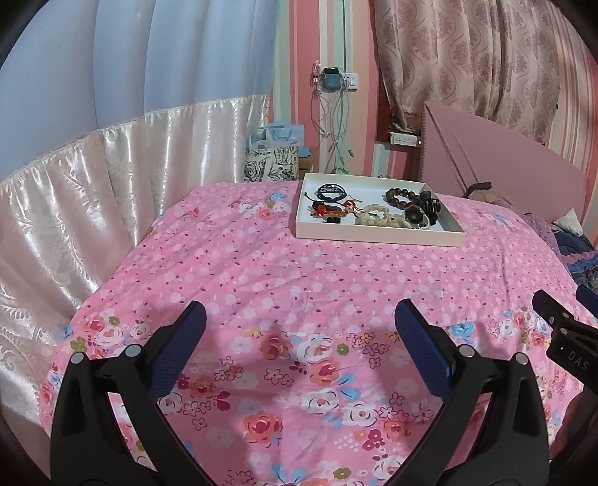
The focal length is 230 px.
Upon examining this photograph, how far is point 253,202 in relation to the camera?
499 millimetres

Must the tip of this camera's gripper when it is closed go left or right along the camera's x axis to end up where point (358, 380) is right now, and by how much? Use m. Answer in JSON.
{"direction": "right", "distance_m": 0.061}

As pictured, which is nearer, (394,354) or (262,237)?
(394,354)

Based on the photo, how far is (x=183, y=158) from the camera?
1.700 feet

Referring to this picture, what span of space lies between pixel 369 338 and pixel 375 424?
0.103m

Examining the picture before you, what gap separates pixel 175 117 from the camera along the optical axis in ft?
1.371

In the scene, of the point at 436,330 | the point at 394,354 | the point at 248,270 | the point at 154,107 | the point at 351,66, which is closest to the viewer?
the point at 436,330

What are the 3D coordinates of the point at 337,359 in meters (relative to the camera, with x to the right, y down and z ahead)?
(0.041, 0.128, 0.218)

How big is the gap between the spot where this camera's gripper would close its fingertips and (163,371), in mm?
85

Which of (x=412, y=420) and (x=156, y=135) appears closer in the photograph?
(x=412, y=420)

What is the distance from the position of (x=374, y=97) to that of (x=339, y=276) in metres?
1.033

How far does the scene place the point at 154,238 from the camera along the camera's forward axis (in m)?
0.389

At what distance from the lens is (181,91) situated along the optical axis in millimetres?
407

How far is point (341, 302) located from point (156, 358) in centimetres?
25.1

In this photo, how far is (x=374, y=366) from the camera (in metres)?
0.207

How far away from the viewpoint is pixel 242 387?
19.2 cm

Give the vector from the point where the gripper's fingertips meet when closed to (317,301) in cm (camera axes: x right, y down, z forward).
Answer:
(2.4, 4.6, 15.8)

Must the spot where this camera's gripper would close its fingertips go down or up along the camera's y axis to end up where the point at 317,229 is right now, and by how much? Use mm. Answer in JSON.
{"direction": "up", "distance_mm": 50}

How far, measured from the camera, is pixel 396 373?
19.7 cm

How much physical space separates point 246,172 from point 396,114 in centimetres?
80.3

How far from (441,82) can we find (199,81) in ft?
3.738

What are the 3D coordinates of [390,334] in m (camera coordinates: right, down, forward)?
(0.107, 0.113, 0.240)

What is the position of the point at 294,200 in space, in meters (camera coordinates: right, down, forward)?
(-0.010, -0.086, 0.513)

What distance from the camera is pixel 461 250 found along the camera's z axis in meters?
0.369

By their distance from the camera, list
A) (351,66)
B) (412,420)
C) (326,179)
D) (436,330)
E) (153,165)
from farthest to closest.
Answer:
1. (351,66)
2. (326,179)
3. (153,165)
4. (412,420)
5. (436,330)

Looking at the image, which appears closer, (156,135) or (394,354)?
(394,354)

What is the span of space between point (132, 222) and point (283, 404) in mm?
418
